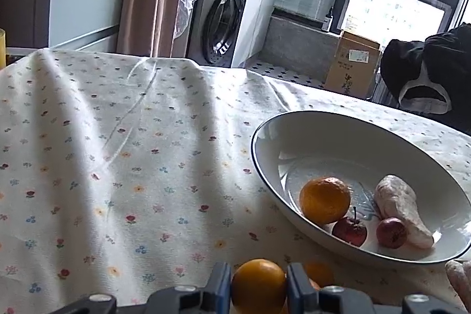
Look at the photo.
- the small orange fruit at (324, 197) est. width: 39 millimeters
- d(the small orange fruit at (324, 197), the white bowl at (296, 148)): 89 millimeters
